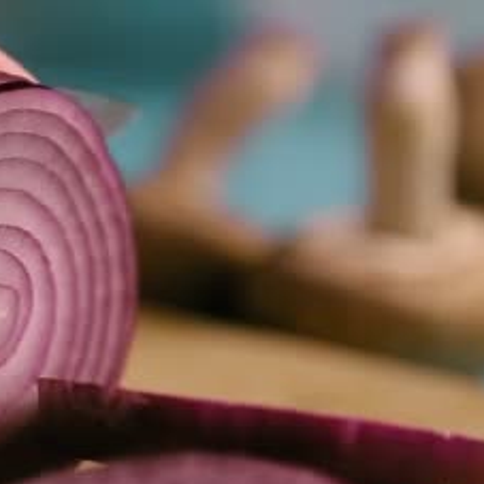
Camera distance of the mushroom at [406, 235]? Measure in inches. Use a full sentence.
Judging by eye, the mushroom at [406, 235] is 22.2 inches from the camera.
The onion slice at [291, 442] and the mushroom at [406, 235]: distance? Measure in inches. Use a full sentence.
Between the onion slice at [291, 442] and the mushroom at [406, 235], the distance is 7.9 inches.
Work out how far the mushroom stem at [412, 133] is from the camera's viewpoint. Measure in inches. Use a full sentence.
The range from the camera to the mushroom stem at [412, 133] is 21.8 inches.
